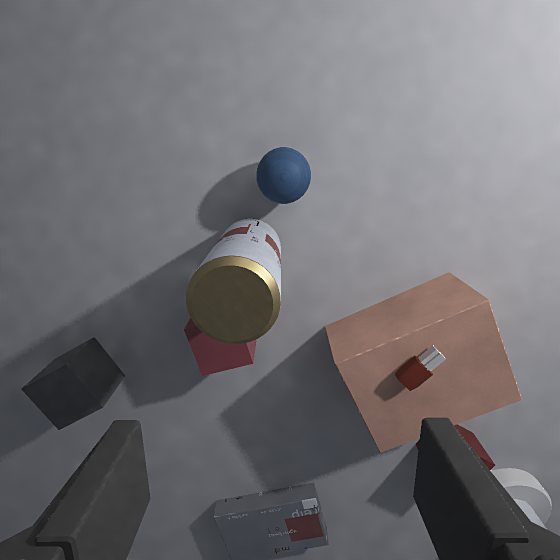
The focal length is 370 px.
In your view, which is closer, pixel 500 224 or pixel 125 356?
pixel 500 224

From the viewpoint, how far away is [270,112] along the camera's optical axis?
296 mm

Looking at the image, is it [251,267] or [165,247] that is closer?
[251,267]

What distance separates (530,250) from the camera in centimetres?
33.1

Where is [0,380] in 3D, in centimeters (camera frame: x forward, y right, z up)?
(37.6, -28.3, -10.2)

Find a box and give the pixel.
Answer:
(410, 334)

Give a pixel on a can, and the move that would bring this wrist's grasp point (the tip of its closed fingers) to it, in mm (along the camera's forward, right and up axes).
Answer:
(238, 284), offset (109, -23, 42)

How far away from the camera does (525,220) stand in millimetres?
322

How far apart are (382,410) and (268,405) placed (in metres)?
0.128

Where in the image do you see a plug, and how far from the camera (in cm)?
(419,368), 27.7 cm

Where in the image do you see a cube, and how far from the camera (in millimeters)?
[217, 352], 313 millimeters

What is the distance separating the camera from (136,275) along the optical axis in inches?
13.37

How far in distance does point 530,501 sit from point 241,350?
36.1 cm

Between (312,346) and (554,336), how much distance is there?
0.766ft

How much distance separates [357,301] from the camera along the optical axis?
13.66 inches

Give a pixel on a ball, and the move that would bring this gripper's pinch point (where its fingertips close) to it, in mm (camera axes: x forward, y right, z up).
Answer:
[283, 175], offset (179, 2, 120)

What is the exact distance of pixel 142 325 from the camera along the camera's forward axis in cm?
35.6

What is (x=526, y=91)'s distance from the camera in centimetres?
29.0

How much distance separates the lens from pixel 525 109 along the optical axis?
0.966 feet

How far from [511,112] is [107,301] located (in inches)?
15.05

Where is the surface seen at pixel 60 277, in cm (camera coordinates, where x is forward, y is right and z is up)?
(34.0, -20.2, 0.2)
